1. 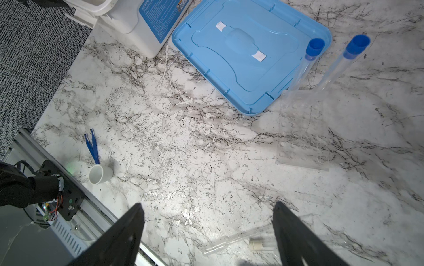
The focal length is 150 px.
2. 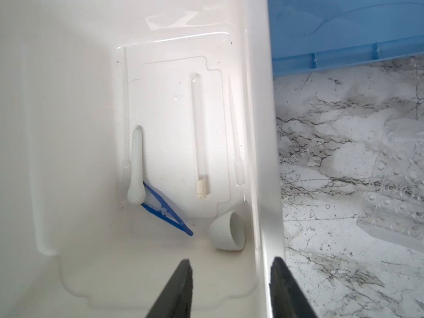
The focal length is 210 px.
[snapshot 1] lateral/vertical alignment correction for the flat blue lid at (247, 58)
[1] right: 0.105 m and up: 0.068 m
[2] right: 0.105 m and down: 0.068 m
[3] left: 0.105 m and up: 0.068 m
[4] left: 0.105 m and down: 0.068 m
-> 1
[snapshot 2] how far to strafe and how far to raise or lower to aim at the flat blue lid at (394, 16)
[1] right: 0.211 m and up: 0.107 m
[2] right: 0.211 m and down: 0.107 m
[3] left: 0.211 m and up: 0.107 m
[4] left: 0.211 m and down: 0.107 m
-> 1
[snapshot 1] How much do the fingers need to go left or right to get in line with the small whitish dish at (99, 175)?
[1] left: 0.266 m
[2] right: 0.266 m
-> 1
